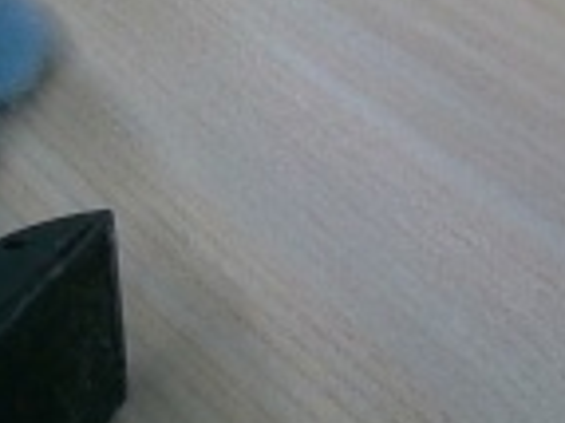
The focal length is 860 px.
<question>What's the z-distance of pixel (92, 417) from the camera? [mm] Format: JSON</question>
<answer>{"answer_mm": 84}</answer>
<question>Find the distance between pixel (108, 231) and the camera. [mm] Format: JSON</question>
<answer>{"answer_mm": 84}</answer>
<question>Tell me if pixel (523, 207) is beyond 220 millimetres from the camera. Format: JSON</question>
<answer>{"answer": false}</answer>
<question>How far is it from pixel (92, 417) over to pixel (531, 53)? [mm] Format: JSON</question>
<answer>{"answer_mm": 76}</answer>
